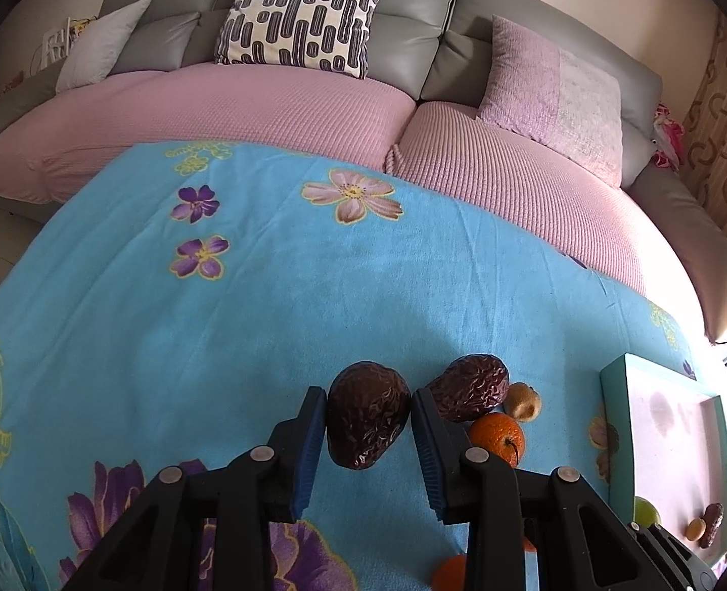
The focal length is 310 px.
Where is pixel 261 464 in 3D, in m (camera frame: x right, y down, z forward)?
(-0.027, 0.043, 0.069)

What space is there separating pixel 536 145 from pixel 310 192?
0.535m

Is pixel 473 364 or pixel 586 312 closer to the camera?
pixel 473 364

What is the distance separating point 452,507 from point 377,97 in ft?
2.166

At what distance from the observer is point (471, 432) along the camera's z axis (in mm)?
144

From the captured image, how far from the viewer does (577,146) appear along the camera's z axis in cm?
51.3

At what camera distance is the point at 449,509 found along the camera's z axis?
0.192 ft

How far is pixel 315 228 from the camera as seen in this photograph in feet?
0.755

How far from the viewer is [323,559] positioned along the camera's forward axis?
4.04 inches

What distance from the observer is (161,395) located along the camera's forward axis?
0.133 meters

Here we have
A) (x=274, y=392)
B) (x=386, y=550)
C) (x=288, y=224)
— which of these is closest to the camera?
(x=386, y=550)

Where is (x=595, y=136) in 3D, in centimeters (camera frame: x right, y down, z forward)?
(52.7, -37.5, 49.3)

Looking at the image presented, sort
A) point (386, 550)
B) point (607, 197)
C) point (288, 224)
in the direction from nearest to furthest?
point (386, 550)
point (288, 224)
point (607, 197)

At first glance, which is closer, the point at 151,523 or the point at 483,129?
the point at 151,523

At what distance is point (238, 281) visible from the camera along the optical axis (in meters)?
0.188

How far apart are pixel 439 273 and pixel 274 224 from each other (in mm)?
129

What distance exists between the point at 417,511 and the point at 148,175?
347 millimetres

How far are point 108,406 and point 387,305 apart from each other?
0.599 ft

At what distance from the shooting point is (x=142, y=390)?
13.1cm

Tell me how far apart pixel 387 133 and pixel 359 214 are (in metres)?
0.292

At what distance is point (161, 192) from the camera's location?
0.728 ft

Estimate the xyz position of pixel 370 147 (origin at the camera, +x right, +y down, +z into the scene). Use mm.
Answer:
(10, -206, 396)

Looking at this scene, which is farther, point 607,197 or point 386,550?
point 607,197
